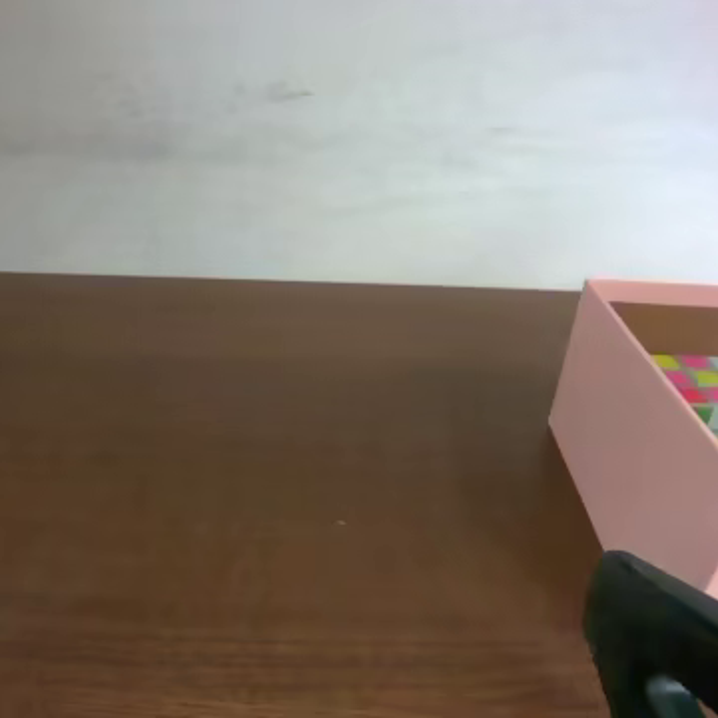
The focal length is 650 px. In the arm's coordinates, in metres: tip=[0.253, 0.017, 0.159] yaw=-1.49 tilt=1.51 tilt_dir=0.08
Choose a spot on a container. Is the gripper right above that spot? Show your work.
Container: at (653, 427)
Going straight down, the gripper lands: below the image
Error right in the image ~ 0.165 m
Error up in the image ~ 0.168 m
Image right, in the arm's axes = (cos(yaw), sin(yaw)) = (cos(-1.49), sin(-1.49)) = (0.081, -0.997)
Image up, in the arm's axes = (-sin(yaw), cos(yaw)) = (0.997, 0.081)
Move = error right * image right + error up * image up = 0.165 * (0.081, -0.997) + 0.168 * (0.997, 0.081) = (0.181, -0.151) m
Target = tip + move = (0.253, 0.017) + (0.181, -0.151) = (0.434, -0.134) m
Length of the move = sqrt(0.181**2 + (-0.151)**2) = 0.236 m
Lined up (within 0.02 m)? 0.236 >= 0.02, so no
